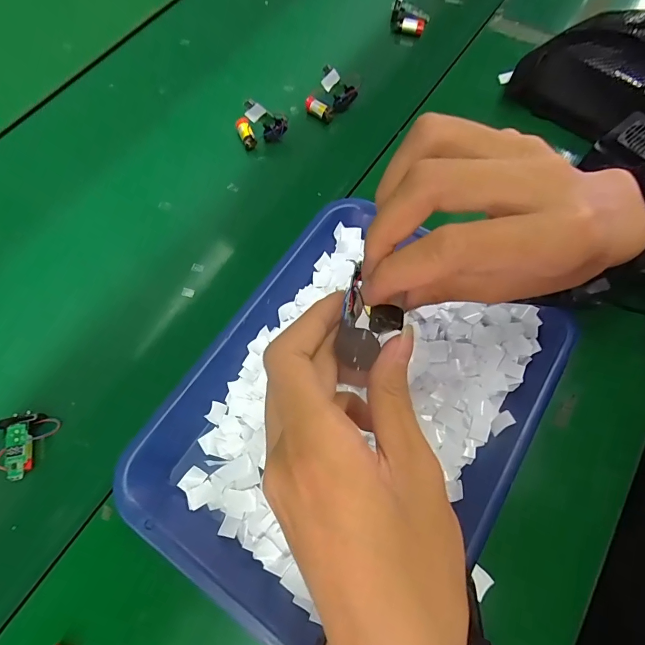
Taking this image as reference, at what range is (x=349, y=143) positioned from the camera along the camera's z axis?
1.568 feet

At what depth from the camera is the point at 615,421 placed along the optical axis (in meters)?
0.32

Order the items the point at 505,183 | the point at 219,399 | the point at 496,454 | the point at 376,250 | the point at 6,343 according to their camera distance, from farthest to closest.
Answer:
the point at 6,343 → the point at 219,399 → the point at 496,454 → the point at 376,250 → the point at 505,183

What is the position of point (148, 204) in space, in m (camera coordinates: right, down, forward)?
(-0.245, -0.165, 0.529)

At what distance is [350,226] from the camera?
0.38 meters

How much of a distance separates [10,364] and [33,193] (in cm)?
22.7

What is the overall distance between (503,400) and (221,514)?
24.4cm

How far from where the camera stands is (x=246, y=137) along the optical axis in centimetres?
43.6

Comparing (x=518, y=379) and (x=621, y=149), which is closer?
(x=518, y=379)

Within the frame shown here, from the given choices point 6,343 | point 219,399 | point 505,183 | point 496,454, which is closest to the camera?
point 505,183

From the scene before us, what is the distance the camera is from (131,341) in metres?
0.56

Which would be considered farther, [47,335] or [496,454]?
[47,335]

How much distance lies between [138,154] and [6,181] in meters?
0.17

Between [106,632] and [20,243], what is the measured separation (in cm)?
46.3

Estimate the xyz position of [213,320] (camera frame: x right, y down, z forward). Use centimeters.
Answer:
(-16.9, -0.4, 58.5)

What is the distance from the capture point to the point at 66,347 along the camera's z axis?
519 mm

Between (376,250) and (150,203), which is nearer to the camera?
(376,250)

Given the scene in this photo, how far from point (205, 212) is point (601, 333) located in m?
0.49

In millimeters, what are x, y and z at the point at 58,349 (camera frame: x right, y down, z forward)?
(-360, 37, 513)

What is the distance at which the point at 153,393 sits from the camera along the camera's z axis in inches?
21.70

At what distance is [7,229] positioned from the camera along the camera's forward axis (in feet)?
1.62

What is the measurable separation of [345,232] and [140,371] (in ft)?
1.24

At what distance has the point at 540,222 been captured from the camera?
0.442ft
